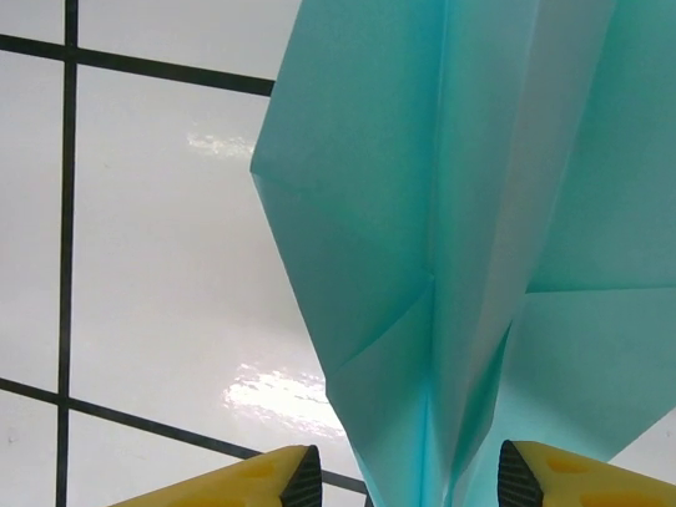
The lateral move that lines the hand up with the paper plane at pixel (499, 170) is 17 mm right.
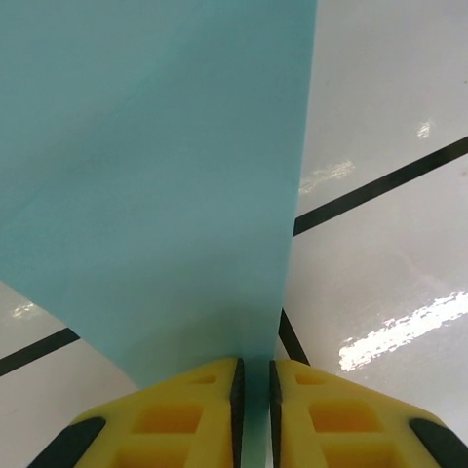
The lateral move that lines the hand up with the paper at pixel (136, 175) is 29 mm left.
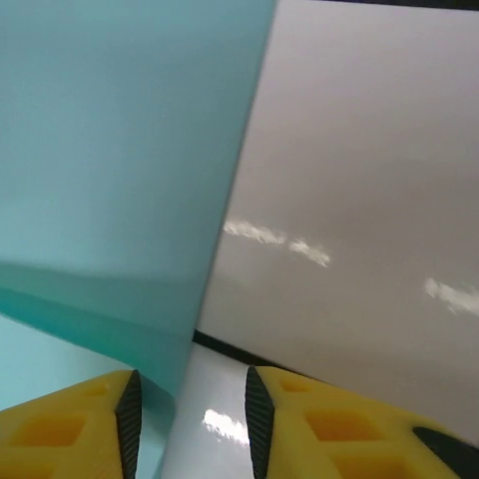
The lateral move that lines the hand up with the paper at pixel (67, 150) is 43 mm left.
